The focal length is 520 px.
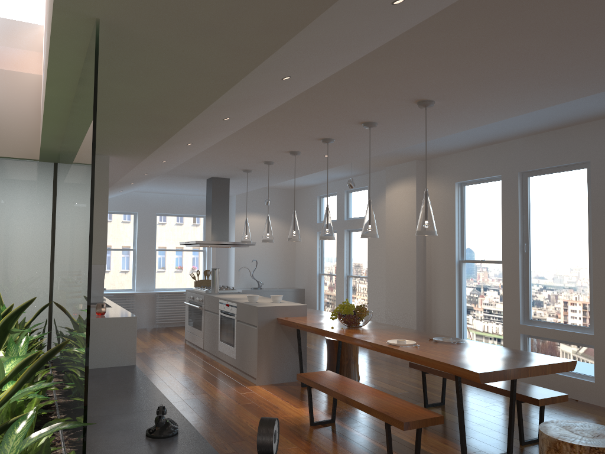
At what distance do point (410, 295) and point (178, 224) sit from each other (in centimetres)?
506

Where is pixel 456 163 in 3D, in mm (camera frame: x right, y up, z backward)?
(1965, 811, -6690)

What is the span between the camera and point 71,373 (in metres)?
2.47

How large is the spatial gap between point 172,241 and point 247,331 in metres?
4.85

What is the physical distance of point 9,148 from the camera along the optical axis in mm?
4893

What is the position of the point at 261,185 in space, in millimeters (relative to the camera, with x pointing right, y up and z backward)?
(-680, 680, -8674)

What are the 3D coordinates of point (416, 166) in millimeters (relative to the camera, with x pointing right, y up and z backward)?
(1563, 824, -7200)

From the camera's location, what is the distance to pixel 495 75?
130 inches

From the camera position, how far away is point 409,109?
4.07 metres

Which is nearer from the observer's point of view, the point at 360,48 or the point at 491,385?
the point at 360,48

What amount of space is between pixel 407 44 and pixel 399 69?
38 cm

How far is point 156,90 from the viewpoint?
2841mm

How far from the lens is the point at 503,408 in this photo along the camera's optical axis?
4.80 metres

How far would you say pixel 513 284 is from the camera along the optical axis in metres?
5.84

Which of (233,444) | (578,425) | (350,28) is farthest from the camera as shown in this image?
(233,444)

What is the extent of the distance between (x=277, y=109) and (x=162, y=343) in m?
5.22

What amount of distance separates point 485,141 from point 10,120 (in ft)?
16.3

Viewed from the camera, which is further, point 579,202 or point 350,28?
point 579,202

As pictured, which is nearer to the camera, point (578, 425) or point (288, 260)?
point (578, 425)

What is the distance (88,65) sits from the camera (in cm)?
221

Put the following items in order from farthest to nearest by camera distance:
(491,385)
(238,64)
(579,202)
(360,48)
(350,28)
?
(579,202) → (491,385) → (360,48) → (238,64) → (350,28)

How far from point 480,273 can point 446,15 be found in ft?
14.6

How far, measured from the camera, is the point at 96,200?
4.68m
